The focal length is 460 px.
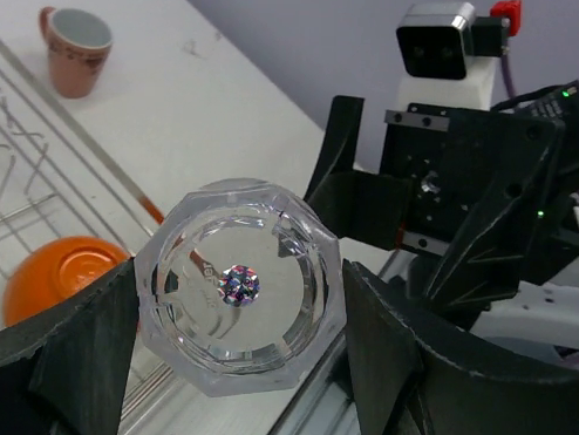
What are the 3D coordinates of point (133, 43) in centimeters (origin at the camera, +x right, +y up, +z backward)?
(-22.7, 25.2, -65.0)

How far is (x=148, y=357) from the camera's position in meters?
0.418

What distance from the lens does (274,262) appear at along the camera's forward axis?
0.473 ft

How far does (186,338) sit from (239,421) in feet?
1.088

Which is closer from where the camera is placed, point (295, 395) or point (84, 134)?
point (84, 134)

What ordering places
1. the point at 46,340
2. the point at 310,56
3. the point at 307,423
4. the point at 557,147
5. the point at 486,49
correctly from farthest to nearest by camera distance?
the point at 310,56, the point at 307,423, the point at 486,49, the point at 557,147, the point at 46,340

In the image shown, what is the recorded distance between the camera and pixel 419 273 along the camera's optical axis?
493 millimetres

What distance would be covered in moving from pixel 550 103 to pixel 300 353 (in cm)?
26.7

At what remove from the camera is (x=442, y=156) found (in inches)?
11.50

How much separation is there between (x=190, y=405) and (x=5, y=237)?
0.233 m

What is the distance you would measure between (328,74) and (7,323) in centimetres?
60.1

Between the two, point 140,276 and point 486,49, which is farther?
point 486,49

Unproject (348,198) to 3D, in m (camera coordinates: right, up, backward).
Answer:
(0.041, 0.013, -0.323)

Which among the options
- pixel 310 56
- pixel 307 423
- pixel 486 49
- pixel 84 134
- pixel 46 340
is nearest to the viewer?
pixel 46 340

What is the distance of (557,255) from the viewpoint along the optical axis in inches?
14.52

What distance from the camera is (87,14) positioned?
507mm

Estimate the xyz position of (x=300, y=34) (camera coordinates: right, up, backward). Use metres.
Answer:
(0.018, 0.302, -0.756)

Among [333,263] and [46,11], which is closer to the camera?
[333,263]

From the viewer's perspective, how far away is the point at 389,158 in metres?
0.318

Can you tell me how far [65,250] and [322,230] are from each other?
0.286 m

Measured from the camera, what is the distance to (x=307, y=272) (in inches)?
5.71

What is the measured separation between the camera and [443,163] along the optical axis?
291mm

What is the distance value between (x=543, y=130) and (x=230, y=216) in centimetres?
19.0
